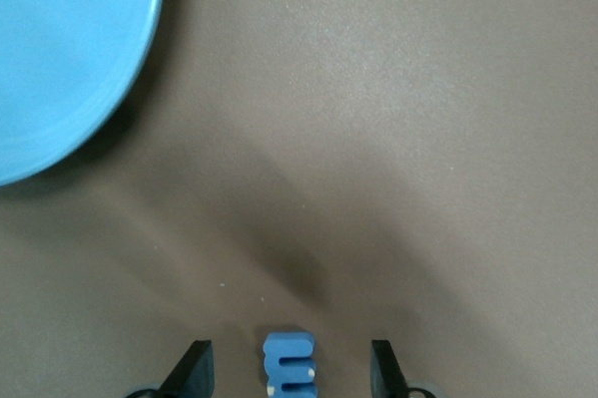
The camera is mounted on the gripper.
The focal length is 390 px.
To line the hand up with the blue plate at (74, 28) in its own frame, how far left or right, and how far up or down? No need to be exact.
It's 4 in to the left and 6 in up in the gripper's frame.

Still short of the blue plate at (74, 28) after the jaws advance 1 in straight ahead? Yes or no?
No

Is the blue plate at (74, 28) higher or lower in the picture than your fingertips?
The blue plate at (74, 28) is higher in the picture.

